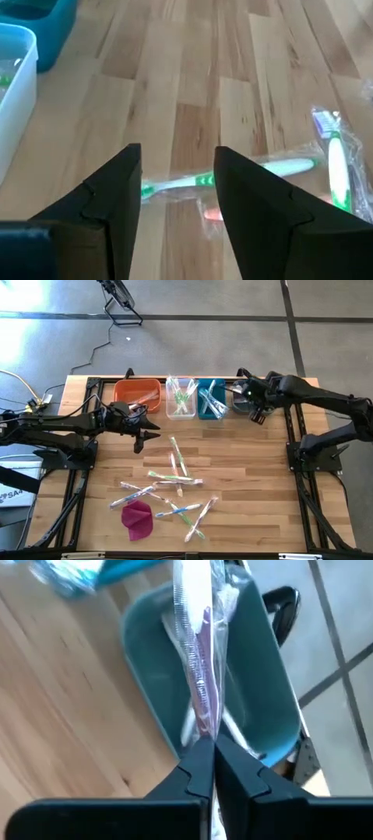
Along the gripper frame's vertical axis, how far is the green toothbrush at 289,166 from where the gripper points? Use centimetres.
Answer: 8.3 centimetres down.
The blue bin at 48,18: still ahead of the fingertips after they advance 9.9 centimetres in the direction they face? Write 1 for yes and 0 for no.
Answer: 1
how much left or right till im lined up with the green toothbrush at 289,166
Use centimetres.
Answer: 11.0 centimetres right.
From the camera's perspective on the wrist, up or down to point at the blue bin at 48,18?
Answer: Up.
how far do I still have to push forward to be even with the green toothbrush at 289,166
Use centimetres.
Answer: 14.2 centimetres.
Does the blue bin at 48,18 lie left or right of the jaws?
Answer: Left.
